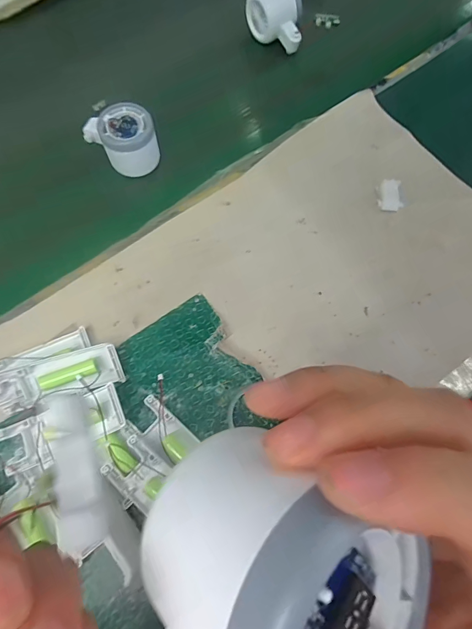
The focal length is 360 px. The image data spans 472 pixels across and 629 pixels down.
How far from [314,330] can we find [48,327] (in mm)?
264

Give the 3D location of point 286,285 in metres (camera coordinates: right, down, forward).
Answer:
(0.053, -0.030, 0.382)

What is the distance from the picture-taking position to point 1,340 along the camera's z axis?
1.171 feet

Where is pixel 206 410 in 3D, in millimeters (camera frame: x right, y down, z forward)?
(-27, 90, 335)

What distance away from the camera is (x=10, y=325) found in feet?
1.20

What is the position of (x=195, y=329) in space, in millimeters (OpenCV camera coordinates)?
(-40, 15, 361)

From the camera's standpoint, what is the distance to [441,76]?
1.988ft

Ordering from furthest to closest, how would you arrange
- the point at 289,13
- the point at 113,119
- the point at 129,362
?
the point at 289,13
the point at 113,119
the point at 129,362

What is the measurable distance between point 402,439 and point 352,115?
1.533 feet

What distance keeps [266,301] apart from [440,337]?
0.18 m

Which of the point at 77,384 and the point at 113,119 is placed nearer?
the point at 77,384

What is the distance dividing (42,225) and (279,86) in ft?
1.29

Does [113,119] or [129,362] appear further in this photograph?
[113,119]

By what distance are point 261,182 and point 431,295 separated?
0.741ft

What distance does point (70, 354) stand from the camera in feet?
1.08

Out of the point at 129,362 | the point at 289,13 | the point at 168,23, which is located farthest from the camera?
the point at 168,23

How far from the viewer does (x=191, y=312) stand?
36.9cm

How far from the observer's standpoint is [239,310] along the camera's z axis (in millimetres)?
369

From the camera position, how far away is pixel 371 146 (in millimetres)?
447

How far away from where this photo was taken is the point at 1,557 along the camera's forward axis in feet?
0.24

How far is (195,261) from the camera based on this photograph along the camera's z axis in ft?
1.27

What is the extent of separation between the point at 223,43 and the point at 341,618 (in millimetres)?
643

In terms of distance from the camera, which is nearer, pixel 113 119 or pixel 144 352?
pixel 144 352
